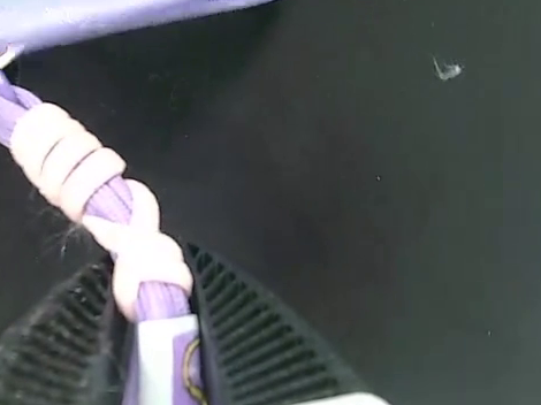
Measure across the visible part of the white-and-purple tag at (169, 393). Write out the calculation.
Actual size ≈ 1.3 cm
Edge pixels: (140, 397), (203, 390)
Size in the image = √((203 − 140)² + (397 − 390)²) = 63 px
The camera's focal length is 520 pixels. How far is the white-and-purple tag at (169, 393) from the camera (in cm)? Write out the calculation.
Distance from the camera = focal length × actual size ÷ size in the image = 520 × 1.3 ÷ 63 = 10.7 cm
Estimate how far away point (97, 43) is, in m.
0.28
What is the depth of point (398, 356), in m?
0.34
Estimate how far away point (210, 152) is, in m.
0.30
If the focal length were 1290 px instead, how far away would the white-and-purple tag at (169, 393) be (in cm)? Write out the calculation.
Distance from the camera = focal length × actual size ÷ size in the image = 1290 × 1.3 ÷ 63 = 26.6 cm
